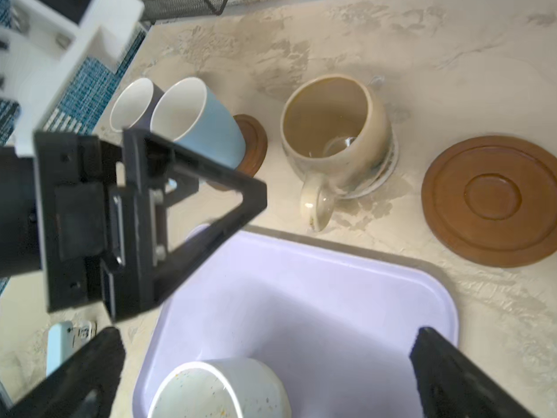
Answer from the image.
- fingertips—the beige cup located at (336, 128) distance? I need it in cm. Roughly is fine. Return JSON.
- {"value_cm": 27}
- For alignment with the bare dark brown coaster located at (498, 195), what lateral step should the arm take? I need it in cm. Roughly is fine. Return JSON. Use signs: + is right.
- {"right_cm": 20}
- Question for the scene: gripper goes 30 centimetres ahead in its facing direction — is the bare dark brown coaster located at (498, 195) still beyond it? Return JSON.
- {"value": false}
